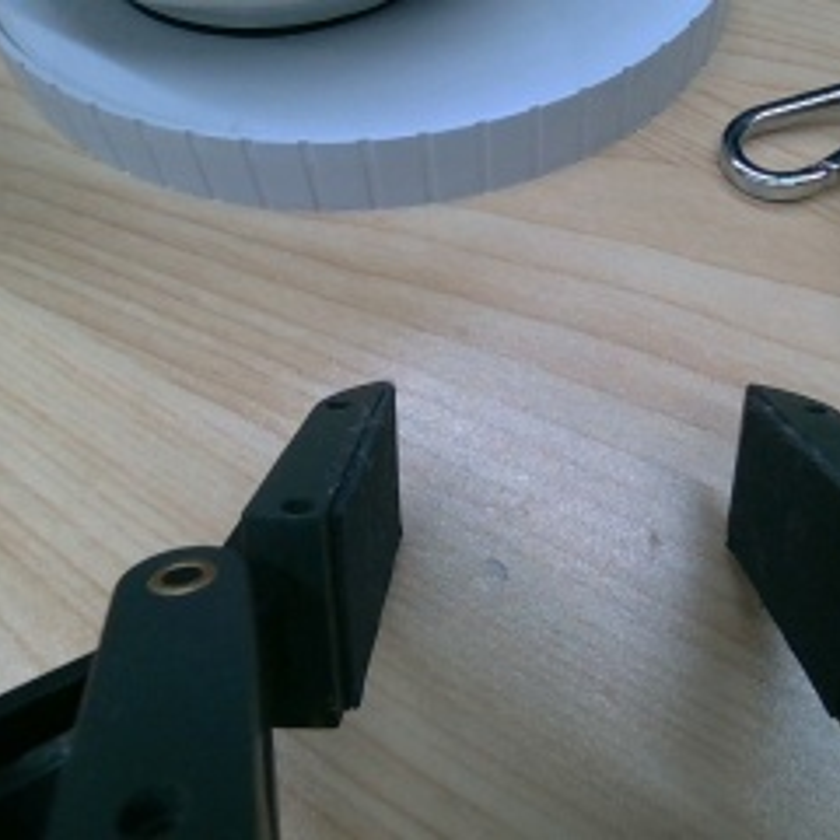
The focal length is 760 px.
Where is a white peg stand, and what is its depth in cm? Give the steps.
Location: (421, 103)
Opposite edges: (40, 105), (663, 105)
Size in the image = 663 − 40 = 623 px
Real size ≈ 11.8 cm
Depth = focal length × real size ÷ size in the image = 760 × 11.8 ÷ 623 = 14.4 cm
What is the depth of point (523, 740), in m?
0.095
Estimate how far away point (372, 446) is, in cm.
8.2
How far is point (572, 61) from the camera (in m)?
0.138
